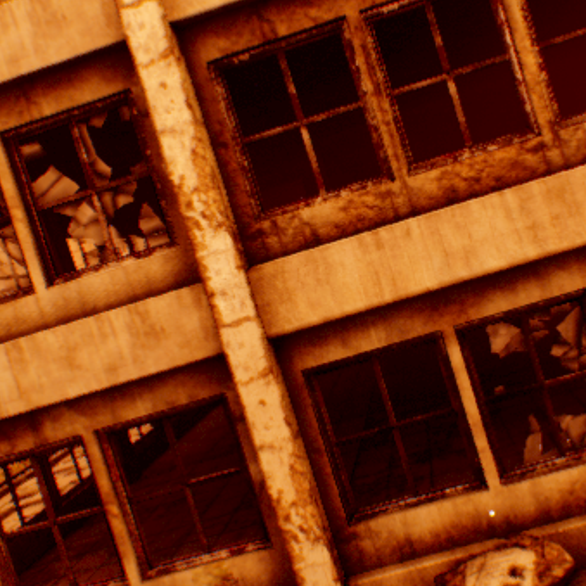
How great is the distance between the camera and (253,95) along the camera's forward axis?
8.42m

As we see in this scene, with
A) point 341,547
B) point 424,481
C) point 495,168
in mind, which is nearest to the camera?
point 495,168

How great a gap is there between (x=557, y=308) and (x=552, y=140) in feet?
26.9

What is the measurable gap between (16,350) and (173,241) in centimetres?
181

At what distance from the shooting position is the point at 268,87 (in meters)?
8.20

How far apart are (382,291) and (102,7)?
3.65 metres

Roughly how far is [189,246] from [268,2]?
2.38m

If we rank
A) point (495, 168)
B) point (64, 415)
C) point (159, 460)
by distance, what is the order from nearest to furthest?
1. point (495, 168)
2. point (64, 415)
3. point (159, 460)

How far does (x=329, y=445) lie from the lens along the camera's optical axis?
5.40 metres

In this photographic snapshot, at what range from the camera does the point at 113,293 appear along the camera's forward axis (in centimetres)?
565

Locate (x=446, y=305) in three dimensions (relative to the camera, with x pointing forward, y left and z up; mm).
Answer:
(4969, -1442, -103)

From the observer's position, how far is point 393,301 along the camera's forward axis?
4.95 m

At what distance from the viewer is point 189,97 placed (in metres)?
5.10

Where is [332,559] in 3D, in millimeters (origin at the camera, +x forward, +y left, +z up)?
(5243, -408, -2434)

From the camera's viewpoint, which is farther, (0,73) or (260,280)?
(0,73)

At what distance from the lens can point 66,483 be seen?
48.4 ft

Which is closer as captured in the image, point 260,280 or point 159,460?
point 260,280

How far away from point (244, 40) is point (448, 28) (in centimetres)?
393

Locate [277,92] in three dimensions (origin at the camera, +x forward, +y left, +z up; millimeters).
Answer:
(8539, 192, 3125)

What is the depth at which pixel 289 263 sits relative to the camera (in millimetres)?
5120

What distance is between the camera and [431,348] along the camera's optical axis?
12.5 m

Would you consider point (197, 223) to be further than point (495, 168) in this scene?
Yes

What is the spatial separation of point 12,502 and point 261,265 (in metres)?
12.7
